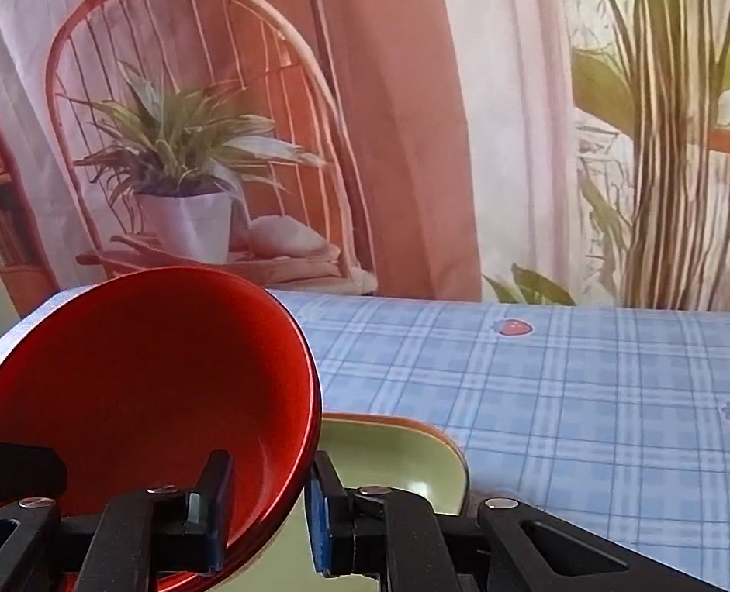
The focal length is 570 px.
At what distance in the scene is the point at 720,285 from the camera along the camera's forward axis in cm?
45.0

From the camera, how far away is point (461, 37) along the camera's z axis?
0.438 metres

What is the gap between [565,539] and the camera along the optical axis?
7.9 centimetres

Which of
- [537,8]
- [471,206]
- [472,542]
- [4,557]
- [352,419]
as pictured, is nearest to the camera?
[4,557]

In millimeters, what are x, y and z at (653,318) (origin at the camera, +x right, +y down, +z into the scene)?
(225, 14, 412)

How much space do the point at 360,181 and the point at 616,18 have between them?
285 mm

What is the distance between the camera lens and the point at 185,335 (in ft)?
0.619

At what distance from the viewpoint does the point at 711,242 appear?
0.437 metres

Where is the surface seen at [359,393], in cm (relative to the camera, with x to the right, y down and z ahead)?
(-0.3, 6.5, 38.8)

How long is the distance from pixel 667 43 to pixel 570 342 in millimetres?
240

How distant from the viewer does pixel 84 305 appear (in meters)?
0.183

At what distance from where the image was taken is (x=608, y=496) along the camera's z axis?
0.279 metres

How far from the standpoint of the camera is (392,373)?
0.401 metres

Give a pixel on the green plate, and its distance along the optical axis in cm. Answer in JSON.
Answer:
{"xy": [396, 460], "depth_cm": 30.4}

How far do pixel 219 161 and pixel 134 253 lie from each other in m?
0.229

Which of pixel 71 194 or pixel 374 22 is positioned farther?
pixel 71 194

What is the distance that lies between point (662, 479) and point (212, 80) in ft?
1.699

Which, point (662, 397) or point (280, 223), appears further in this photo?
point (280, 223)
